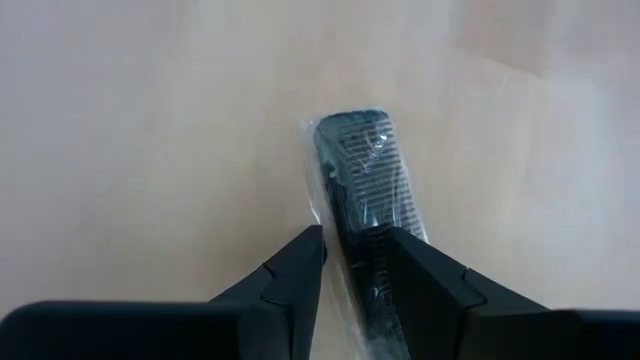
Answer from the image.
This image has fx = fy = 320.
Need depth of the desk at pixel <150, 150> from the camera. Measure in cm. The camera is 9.7cm from the desk at pixel <150, 150>.
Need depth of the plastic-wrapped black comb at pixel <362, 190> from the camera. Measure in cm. The camera is 10.3cm from the plastic-wrapped black comb at pixel <362, 190>.
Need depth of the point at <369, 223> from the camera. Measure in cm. The camera is 10.3cm from the point at <369, 223>.
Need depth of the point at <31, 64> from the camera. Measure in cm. The camera is 9.2cm from the point at <31, 64>.
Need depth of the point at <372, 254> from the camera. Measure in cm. The camera is 10.2cm from the point at <372, 254>.
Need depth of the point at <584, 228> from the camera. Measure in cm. The camera is 12.6cm from the point at <584, 228>.
